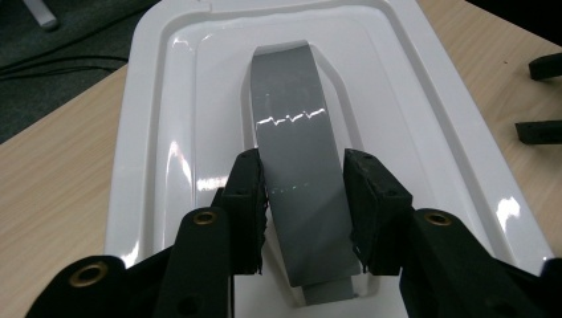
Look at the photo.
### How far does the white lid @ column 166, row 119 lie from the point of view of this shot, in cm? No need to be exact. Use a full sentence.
From where the picture was taken, the white lid @ column 166, row 119 is about 25 cm away.

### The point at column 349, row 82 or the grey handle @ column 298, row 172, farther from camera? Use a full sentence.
When the point at column 349, row 82 and the grey handle @ column 298, row 172 are compared by camera distance, the farther is the point at column 349, row 82.

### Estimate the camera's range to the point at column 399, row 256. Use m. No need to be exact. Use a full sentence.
Along the camera's viewing axis, the point at column 399, row 256 is 0.08 m out.

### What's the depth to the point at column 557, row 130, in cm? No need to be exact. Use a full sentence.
The z-distance from the camera to the point at column 557, row 130 is 25 cm.

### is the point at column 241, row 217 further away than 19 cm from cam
No.

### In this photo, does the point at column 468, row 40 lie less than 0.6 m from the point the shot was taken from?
Yes.

